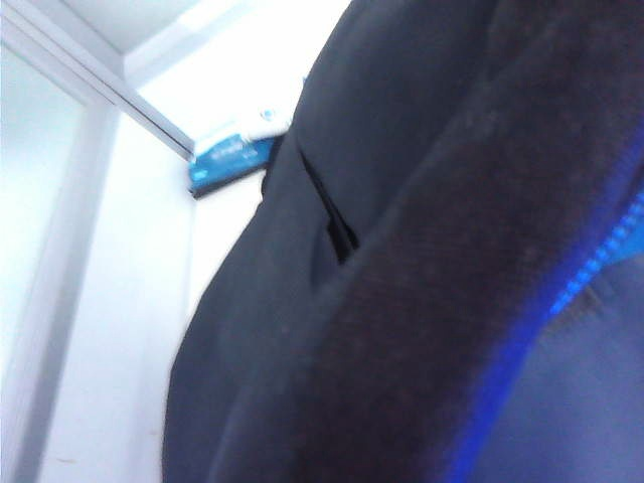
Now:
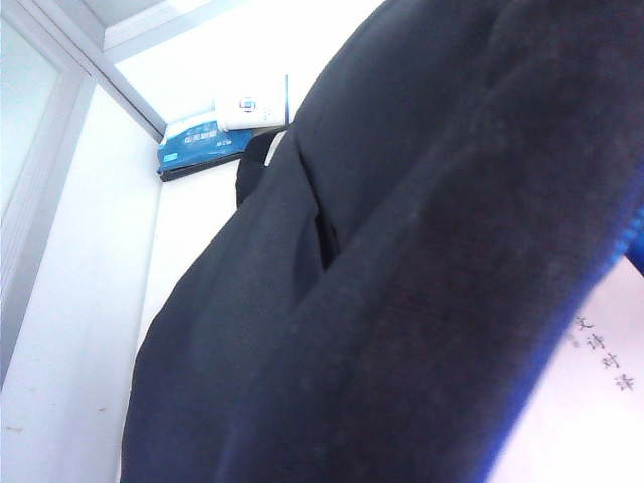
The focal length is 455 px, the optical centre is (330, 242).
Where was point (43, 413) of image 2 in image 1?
[95, 441]
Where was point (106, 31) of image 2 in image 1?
[125, 60]
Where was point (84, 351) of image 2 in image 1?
[130, 376]
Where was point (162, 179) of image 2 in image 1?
[194, 197]
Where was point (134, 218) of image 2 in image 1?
[170, 240]
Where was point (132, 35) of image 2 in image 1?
[149, 60]
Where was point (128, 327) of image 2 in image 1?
[173, 348]
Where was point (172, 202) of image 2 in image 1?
[206, 218]
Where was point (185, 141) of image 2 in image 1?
[213, 157]
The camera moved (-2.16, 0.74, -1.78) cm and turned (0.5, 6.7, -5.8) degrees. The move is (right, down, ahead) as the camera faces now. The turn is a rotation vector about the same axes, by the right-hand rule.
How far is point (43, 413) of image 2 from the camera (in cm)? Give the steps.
In image 1: (95, 441)
Lens distortion: small
Corrected for the turn = (95, 441) rotated by (-0.5, -6.7, 5.8) degrees = (1, 431)
Shift in x = 1 - 43 = -42 px
Pixels from centre = 1 - 330 = -329 px
Depth = (focal length * move right - pixels from centre * move ahead) / shift = (455 * (-2.16) - (-329) * (-1.78)) / (-42) = (-982.8 - 585.62) / (-42) = -1568.42 / (-42) = 37.3 cm
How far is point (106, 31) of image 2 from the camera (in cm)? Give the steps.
In image 1: (125, 60)
Lens distortion: small
Corrected for the turn = (125, 60) rotated by (-0.5, -6.7, 5.8) degrees = (79, 30)
Shift in x = 79 - 106 = -27 px
Pixels from centre = 79 - 330 = -251 px
Depth = (focal length * move right - pixels from centre * move ahead) / shift = (455 * (-2.16) - (-251) * (-1.78)) / (-27) = (-982.8 - 446.78) / (-27) = -1429.58 / (-27) = 52.9 cm
